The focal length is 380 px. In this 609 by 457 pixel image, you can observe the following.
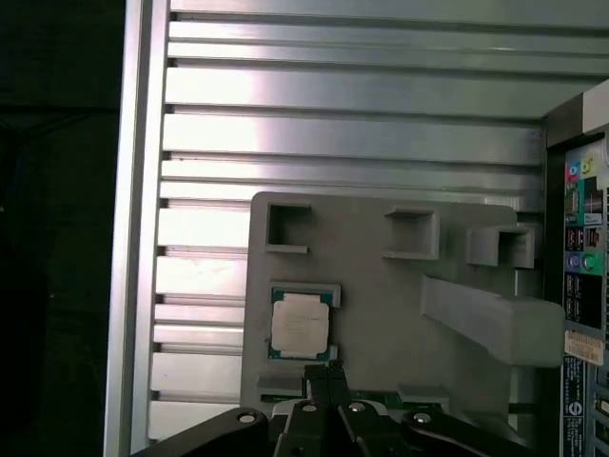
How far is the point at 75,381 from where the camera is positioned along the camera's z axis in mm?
1160

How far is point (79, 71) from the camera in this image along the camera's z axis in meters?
1.16

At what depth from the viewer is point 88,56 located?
1.16 meters

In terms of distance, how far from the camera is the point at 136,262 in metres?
0.31

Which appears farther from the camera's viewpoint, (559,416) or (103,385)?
(103,385)

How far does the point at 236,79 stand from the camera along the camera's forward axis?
31.7cm

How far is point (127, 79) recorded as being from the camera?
31.6 cm

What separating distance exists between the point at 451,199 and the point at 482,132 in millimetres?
63

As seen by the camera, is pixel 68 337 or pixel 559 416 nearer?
pixel 559 416

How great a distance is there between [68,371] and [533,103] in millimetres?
1363

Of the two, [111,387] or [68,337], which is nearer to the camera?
[111,387]

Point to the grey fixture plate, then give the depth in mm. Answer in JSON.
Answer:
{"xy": [381, 296], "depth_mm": 304}

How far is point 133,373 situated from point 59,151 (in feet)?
3.65

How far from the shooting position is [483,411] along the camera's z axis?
30.2cm

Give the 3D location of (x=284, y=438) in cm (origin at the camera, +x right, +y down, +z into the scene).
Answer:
(-0.4, 5.0, 9.1)

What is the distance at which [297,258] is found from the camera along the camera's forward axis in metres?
0.30

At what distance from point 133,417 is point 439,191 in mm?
315

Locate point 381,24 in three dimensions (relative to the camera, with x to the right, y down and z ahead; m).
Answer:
(0.066, -0.176, 0.318)
